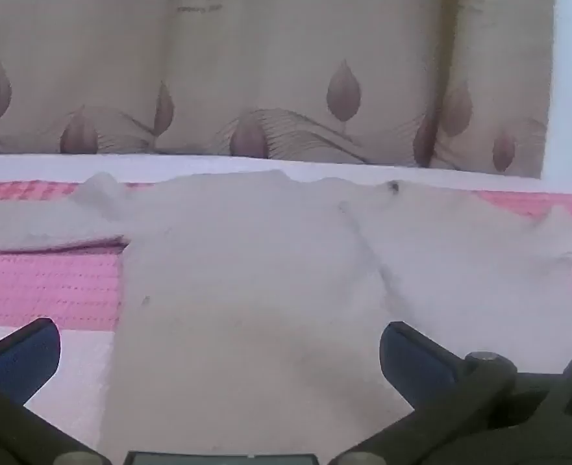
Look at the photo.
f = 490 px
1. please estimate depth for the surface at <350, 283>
0.415 m
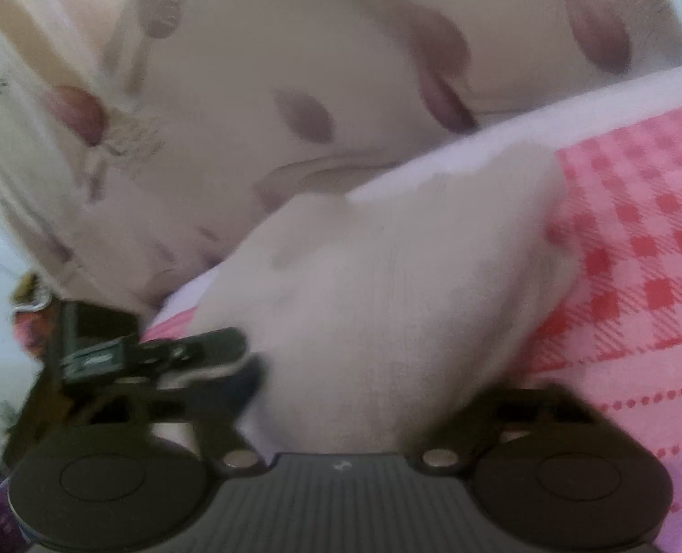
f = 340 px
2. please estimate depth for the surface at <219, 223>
0.529 m
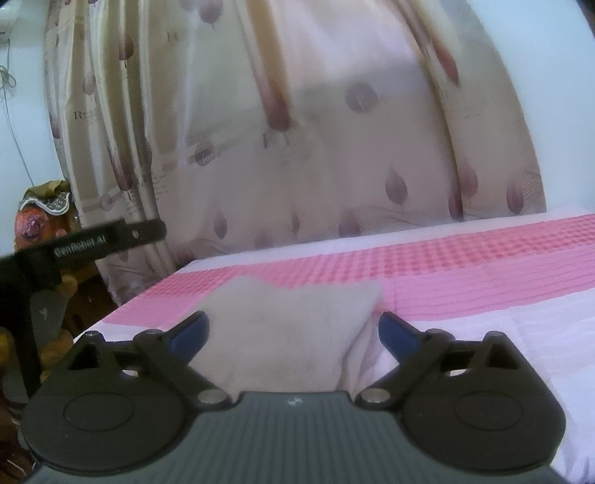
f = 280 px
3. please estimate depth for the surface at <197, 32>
0.618 m
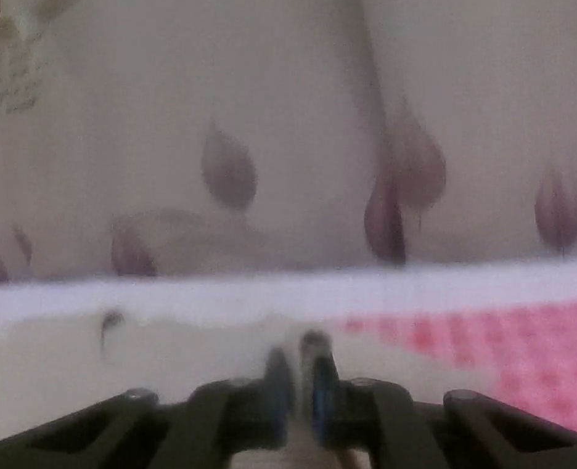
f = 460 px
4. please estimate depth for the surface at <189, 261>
0.487 m
